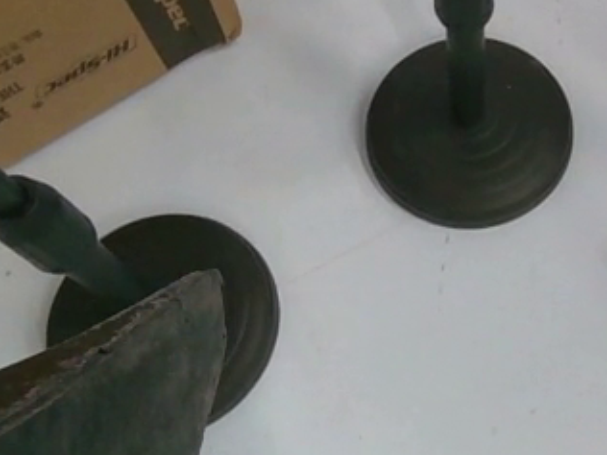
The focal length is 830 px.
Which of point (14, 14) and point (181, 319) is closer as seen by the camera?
point (181, 319)

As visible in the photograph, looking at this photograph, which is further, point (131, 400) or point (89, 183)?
point (89, 183)

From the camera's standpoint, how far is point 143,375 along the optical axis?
11.9 cm

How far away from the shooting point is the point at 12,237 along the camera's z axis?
0.297m

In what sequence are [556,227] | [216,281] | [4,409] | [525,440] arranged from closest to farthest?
[4,409]
[216,281]
[525,440]
[556,227]

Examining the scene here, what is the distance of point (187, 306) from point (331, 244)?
0.291 m

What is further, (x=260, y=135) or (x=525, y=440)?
(x=260, y=135)

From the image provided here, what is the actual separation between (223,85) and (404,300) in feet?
0.534

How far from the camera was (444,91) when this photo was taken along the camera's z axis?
427mm

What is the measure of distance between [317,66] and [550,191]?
15.0 centimetres

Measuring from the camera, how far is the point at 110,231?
45.4 centimetres

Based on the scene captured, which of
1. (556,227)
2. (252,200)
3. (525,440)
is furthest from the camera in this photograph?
(252,200)

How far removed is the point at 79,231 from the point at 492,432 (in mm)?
198

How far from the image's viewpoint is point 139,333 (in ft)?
0.392

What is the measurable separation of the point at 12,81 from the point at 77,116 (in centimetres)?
5.2

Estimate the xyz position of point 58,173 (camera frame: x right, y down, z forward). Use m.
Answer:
(-0.126, -0.030, 0.473)

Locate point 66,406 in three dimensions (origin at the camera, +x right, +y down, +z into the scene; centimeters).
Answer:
(-2.5, 2.0, 10.0)

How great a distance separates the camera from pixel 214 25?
464 millimetres

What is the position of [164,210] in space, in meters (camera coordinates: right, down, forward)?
(-0.069, -0.010, 0.452)

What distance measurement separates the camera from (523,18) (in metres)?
0.455

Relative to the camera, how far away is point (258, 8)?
492mm

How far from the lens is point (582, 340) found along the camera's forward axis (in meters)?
0.381
